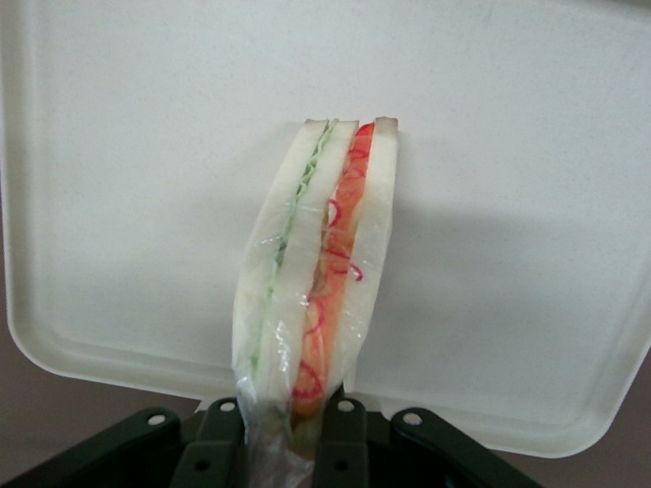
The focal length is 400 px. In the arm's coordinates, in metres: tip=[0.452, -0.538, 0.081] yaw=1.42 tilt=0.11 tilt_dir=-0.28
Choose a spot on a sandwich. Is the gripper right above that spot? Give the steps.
Sandwich: at (320, 264)
Where the gripper would land: (298, 375)
Error right in the picture ~ 0.011 m
Error up in the picture ~ 0.056 m
Picture right, in the arm's axes = (cos(yaw), sin(yaw)) = (cos(1.42), sin(1.42)) = (0.150, 0.989)
Picture up, in the arm's axes = (-sin(yaw), cos(yaw)) = (-0.989, 0.150)
Move = error right * picture right + error up * picture up = 0.011 * (0.150, 0.989) + 0.056 * (-0.989, 0.150) = (-0.054, 0.019) m
New position = tip + move = (0.452, -0.538) + (-0.054, 0.019) = (0.398, -0.519) m
Distance to move = sqrt((-0.054)**2 + 0.019**2) = 0.057 m
Lined up (within 0.02 m)? 0.057 >= 0.02, so no
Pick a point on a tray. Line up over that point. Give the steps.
Tray: at (509, 203)
Where the gripper would land: (298, 375)
Error right in the picture ~ 0.112 m
Error up in the picture ~ 0.059 m
Picture right, in the arm's axes = (cos(yaw), sin(yaw)) = (cos(1.42), sin(1.42)) = (0.150, 0.989)
Picture up, in the arm's axes = (-sin(yaw), cos(yaw)) = (-0.989, 0.150)
Move = error right * picture right + error up * picture up = 0.112 * (0.150, 0.989) + 0.059 * (-0.989, 0.150) = (-0.042, 0.120) m
New position = tip + move = (0.452, -0.538) + (-0.042, 0.120) = (0.410, -0.418) m
Distance to move = sqrt((-0.042)**2 + 0.120**2) = 0.127 m
Lined up to begin with (within 0.02 m)? 0.127 >= 0.02, so no
